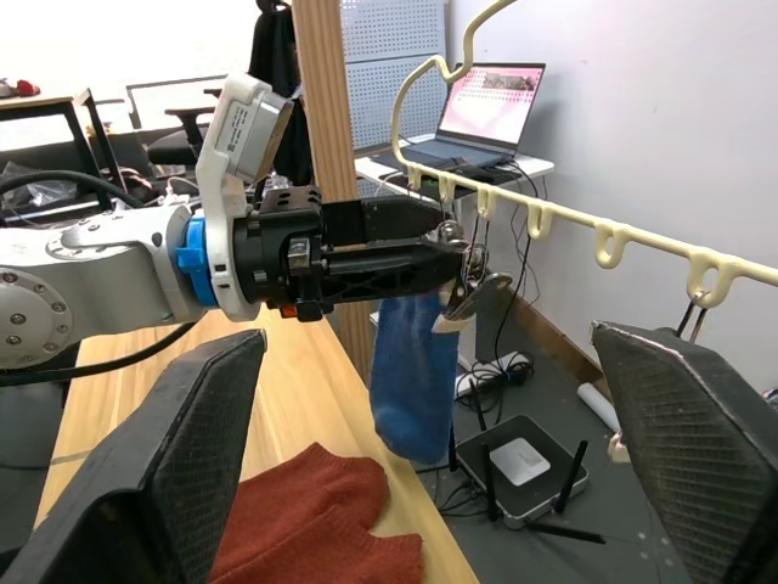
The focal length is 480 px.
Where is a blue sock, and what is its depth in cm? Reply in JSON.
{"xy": [415, 359], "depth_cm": 33.3}
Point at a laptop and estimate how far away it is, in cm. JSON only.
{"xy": [490, 102], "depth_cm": 127.2}
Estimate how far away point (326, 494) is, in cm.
35.7
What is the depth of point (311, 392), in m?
0.481
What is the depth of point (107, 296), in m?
0.221
